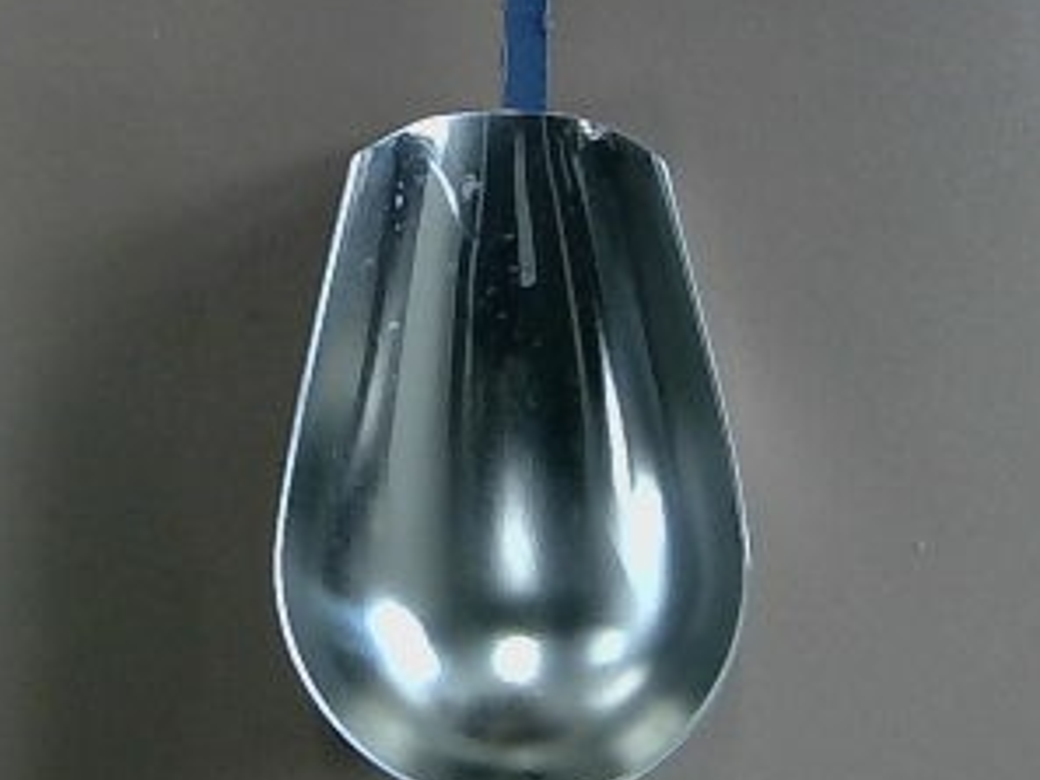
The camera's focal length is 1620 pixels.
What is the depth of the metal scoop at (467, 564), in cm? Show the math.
True size ≈ 9.8 cm
Opposite edges: (274, 564), (744, 564)
Size in the image = 744 - 274 = 470 px
Distance from the camera = focal length · true size / size in the image = 1620 · 9.8 / 470 = 33.8 cm
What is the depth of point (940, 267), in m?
0.364
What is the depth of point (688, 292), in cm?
35.1
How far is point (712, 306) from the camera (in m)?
0.371
